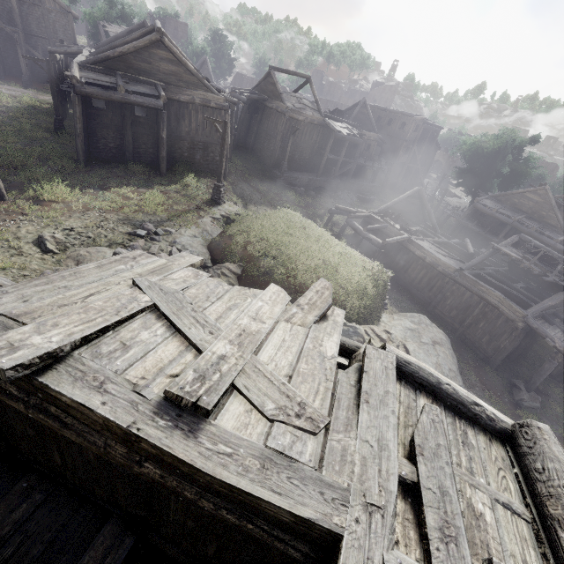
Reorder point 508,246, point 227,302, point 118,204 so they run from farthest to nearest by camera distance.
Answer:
1. point 508,246
2. point 118,204
3. point 227,302

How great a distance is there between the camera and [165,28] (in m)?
53.7

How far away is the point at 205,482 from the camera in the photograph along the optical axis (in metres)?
2.30

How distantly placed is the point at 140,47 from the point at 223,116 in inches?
244

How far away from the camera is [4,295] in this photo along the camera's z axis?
3213mm

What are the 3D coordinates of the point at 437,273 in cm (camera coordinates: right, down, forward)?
(1126, -61, 2042)

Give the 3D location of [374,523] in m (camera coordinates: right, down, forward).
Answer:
(0.70, 1.83, 2.14)

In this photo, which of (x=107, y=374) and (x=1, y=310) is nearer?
(x=107, y=374)

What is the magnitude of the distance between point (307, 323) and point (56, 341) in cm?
310

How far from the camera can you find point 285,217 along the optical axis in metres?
17.6

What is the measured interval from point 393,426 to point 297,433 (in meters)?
1.00

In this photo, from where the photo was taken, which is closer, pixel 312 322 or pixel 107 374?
pixel 107 374

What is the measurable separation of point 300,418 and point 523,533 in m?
2.49

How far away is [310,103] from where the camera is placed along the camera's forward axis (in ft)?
101

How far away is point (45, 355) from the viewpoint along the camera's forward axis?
248cm

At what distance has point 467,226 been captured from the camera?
3338 centimetres

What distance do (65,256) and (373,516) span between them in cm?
1264

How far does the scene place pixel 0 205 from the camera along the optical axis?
1212 centimetres

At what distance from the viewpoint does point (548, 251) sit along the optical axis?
18797mm

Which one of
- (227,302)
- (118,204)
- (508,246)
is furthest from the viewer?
(508,246)

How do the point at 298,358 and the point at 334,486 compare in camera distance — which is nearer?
the point at 334,486

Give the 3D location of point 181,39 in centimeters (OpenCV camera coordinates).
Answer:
(-1997, -4805, 5581)

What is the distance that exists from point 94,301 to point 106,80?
63.3 ft
